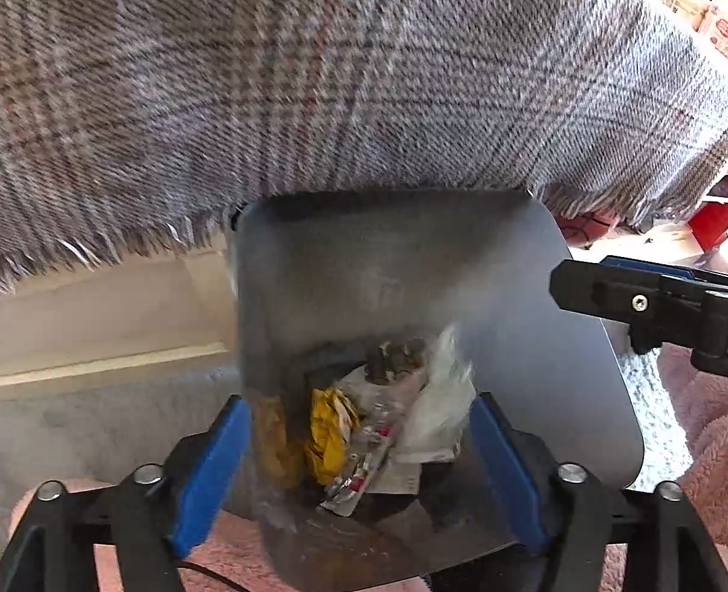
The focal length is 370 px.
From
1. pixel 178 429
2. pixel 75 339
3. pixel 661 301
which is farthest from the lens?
pixel 178 429

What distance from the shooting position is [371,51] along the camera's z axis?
0.370 feet

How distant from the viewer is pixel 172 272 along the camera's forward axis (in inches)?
8.84

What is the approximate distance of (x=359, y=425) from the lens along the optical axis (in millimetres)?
298

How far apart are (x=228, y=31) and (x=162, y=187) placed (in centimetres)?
7.5

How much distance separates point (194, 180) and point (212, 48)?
0.06m

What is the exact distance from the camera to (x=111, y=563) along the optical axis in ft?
0.46

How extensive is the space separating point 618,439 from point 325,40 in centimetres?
21.4

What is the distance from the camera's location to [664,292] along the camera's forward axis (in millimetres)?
83

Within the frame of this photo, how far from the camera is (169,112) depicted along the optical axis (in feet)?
0.36

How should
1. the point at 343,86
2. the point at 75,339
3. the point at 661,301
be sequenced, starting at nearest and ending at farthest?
the point at 661,301 < the point at 343,86 < the point at 75,339

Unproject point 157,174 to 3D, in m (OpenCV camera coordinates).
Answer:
(-0.086, -0.051, 0.132)

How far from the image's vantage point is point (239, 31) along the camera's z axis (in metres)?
0.09

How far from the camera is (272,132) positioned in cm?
13.6

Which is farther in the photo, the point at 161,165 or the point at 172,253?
the point at 172,253

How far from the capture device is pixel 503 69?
0.13m

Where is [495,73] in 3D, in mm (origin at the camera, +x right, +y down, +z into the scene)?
(55, -94, 131)

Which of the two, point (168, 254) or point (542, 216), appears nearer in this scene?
point (168, 254)

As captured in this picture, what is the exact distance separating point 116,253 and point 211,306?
116 mm

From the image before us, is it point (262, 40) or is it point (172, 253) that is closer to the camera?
point (262, 40)

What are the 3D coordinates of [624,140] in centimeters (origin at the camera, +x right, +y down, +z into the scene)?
(16.8, -10.1, 18.1)

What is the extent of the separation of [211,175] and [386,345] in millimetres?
244

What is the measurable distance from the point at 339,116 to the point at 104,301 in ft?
0.74
